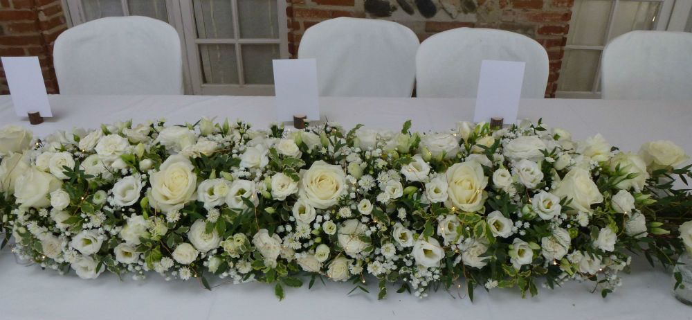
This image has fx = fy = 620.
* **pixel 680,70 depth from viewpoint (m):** 1.98
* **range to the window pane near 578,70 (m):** 2.96
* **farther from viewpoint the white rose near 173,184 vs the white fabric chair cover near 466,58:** white fabric chair cover
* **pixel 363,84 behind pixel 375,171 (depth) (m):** 0.97
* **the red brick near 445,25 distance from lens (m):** 2.65
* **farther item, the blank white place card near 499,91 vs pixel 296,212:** blank white place card near 499,91
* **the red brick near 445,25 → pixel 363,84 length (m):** 0.74
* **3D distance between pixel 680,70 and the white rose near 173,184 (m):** 1.67
